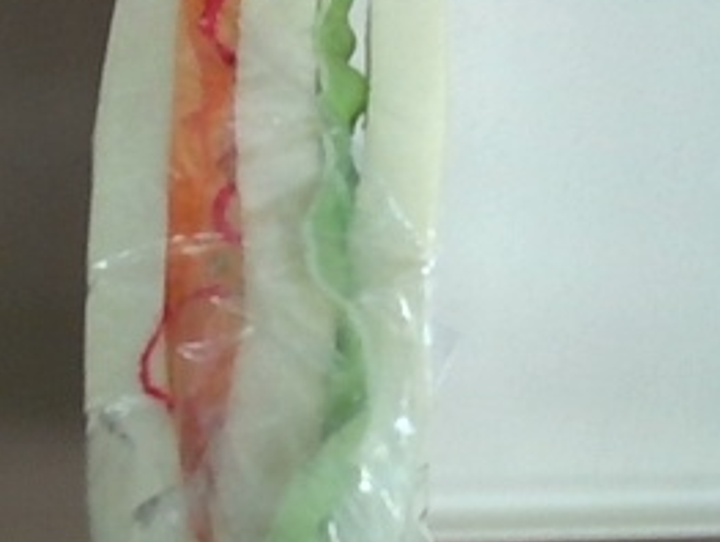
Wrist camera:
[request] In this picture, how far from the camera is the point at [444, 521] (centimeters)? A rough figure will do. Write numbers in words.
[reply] Thirty-nine centimetres.
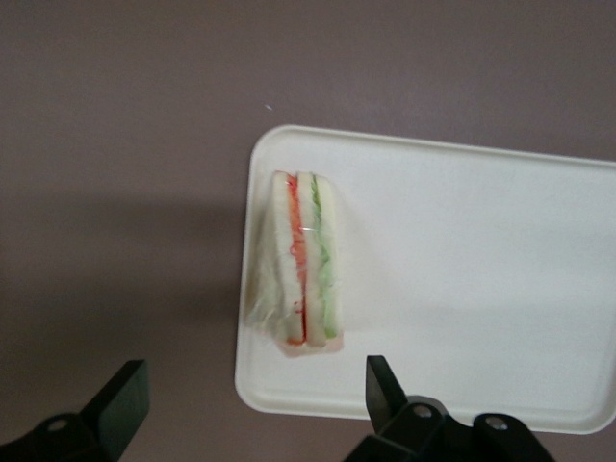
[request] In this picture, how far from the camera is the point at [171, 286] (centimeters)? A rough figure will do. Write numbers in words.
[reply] Thirty-four centimetres.
